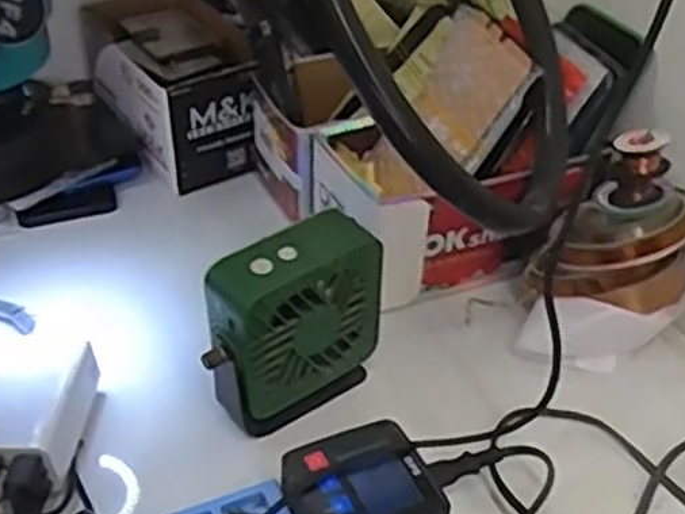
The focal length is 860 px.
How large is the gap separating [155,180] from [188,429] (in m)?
0.24

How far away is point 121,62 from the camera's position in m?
0.70

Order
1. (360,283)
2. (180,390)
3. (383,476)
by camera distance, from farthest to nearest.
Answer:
(180,390)
(360,283)
(383,476)

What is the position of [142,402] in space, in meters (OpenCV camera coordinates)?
(-0.175, 0.128, 0.742)

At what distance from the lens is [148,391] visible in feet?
2.44

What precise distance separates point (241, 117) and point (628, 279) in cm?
31.6

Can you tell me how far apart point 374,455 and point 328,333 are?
0.08 meters

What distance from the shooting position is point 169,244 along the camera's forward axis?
712 mm

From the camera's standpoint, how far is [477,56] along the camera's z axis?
54.5 centimetres

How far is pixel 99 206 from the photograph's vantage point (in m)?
0.67

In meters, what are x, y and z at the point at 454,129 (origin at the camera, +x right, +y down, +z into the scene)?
(0.070, -0.080, 0.557)

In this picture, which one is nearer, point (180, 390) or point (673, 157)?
point (673, 157)

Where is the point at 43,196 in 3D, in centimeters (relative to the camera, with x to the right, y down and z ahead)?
(-22.4, -4.5, 63.9)

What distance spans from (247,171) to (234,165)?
12 mm

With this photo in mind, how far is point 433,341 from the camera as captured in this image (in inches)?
22.88

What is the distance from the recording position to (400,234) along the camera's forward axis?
54.6cm

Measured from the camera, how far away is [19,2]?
1.129 feet

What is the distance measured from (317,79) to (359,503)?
363 millimetres

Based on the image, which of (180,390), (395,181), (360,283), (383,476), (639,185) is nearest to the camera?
(383,476)

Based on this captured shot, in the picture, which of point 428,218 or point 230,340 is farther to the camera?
point 428,218

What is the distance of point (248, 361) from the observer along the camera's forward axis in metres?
0.46

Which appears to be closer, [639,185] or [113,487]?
[639,185]

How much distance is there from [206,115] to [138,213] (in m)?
0.10
